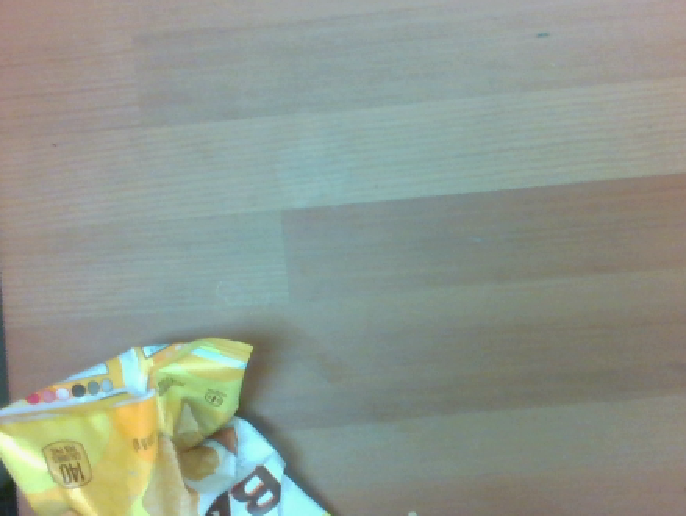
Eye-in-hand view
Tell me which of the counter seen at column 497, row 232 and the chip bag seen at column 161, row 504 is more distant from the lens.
counter
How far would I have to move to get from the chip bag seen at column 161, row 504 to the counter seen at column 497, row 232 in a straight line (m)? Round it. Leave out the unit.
0.19
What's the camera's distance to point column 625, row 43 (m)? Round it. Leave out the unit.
0.44
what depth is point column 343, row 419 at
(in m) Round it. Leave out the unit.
0.45
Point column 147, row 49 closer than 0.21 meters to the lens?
No
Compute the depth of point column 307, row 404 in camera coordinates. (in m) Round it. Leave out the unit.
0.45
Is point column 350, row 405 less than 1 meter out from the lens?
Yes
